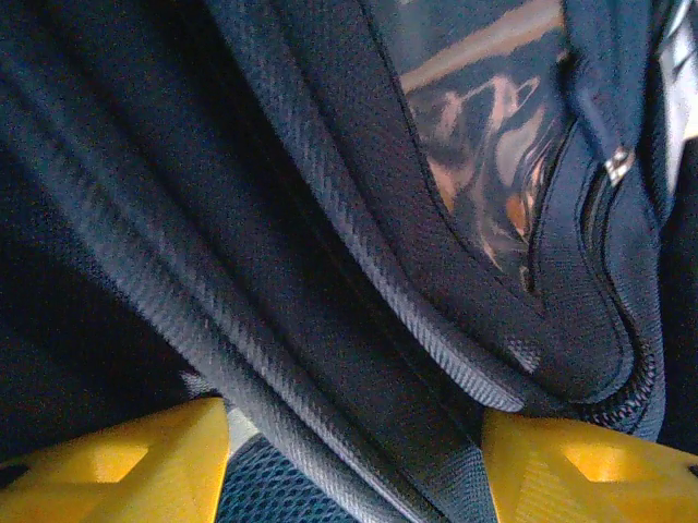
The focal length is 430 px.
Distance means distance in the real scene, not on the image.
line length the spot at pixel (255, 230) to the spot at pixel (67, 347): 42 mm
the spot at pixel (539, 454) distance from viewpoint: 69 mm
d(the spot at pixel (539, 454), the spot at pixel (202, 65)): 84 mm
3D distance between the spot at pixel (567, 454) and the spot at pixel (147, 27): 97 mm
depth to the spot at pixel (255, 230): 78 mm
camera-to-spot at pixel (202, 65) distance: 71 mm
